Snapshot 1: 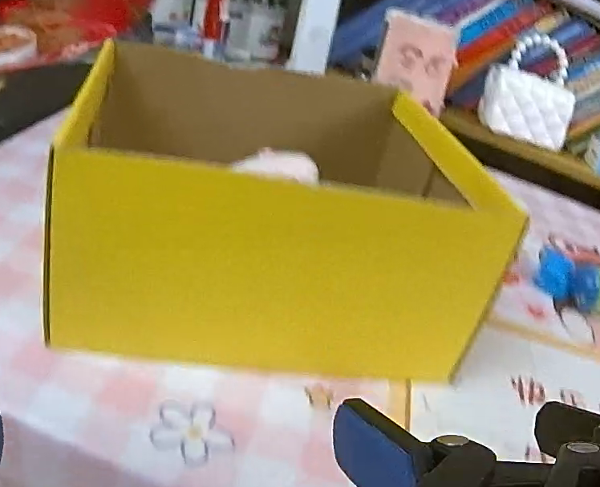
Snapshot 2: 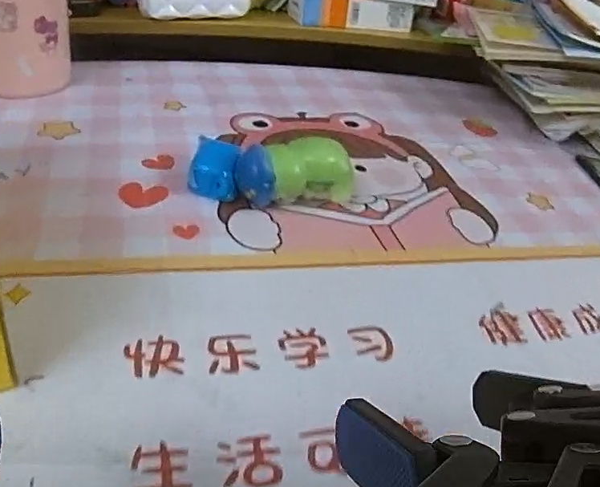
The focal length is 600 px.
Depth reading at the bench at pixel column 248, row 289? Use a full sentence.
Measured from the camera, the bench at pixel column 248, row 289 is 32.4 centimeters away.
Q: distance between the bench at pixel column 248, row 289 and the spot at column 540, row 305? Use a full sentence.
The spot at column 540, row 305 lies at a distance from the bench at pixel column 248, row 289 of about 18.5 centimeters.
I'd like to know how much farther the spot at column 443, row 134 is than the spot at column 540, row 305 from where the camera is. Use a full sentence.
Relative to the camera, the spot at column 443, row 134 is deeper than the spot at column 540, row 305 by 19.4 centimeters.
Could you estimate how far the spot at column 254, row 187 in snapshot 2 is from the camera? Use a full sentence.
The spot at column 254, row 187 in snapshot 2 appears at a camera distance of 37.5 centimeters.
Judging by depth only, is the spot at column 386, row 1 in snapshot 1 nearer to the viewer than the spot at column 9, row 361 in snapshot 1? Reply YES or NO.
NO
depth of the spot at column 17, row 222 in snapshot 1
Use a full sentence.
Looking through the camera, the spot at column 17, row 222 in snapshot 1 is about 38.0 centimeters away.
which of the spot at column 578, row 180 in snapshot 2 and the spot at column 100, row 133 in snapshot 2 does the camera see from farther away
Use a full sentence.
Comparing the spot at column 578, row 180 in snapshot 2 with the spot at column 100, row 133 in snapshot 2, the object at greater depth is the spot at column 578, row 180 in snapshot 2.
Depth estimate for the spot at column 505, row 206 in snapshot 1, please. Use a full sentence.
From the look of it, the spot at column 505, row 206 in snapshot 1 is 31.2 centimeters from the camera.
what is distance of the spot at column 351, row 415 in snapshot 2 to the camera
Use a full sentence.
The camera sees the spot at column 351, row 415 in snapshot 2 at a depth of 13.4 centimeters.
